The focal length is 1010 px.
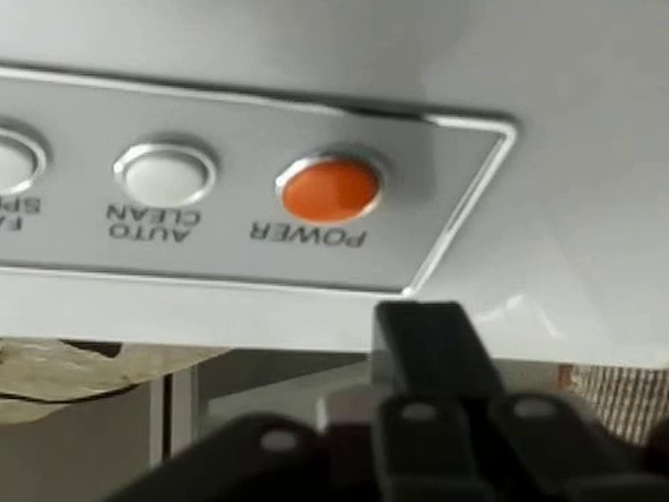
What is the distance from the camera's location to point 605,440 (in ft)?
0.408

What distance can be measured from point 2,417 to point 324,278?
1035 mm

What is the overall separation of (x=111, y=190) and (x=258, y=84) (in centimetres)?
3.1

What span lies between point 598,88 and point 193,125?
6.0 cm

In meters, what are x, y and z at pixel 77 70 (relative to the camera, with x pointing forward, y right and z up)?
(0.137, -0.036, 0.025)

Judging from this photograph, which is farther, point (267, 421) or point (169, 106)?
point (169, 106)

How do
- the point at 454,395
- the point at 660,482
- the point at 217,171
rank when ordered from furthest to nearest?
the point at 217,171 → the point at 454,395 → the point at 660,482

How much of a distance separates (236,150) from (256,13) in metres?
0.026

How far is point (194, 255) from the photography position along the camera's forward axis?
0.570 feet

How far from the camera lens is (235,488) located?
0.358ft

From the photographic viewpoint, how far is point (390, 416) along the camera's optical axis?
0.128 meters

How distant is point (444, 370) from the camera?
142 mm

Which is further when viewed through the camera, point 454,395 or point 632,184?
point 632,184

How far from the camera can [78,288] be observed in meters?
0.178

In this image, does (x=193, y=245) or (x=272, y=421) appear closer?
(x=272, y=421)

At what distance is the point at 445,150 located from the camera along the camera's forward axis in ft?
0.524

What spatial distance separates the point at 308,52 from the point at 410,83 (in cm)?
1.6

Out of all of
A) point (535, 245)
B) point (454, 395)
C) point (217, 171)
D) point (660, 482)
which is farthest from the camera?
point (535, 245)

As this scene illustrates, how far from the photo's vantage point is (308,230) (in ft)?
0.564

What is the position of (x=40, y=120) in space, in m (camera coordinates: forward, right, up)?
(0.142, -0.043, 0.019)

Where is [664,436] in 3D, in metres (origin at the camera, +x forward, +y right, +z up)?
(0.125, 0.039, -0.022)

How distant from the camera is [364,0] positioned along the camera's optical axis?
0.439ft

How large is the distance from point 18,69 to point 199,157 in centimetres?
3.0
